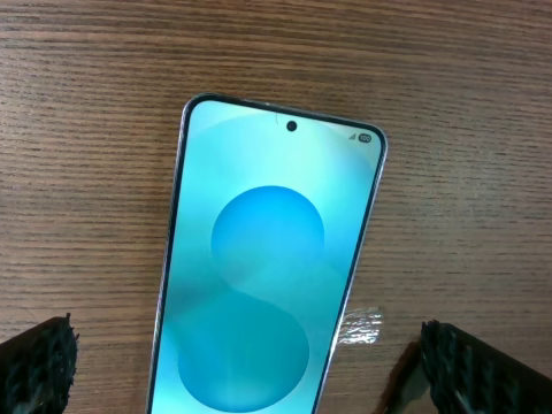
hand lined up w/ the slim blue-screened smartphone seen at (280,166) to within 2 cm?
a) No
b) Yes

a) No

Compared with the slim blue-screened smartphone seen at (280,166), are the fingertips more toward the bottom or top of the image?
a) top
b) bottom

b) bottom

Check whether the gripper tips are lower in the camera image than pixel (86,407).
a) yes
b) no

b) no

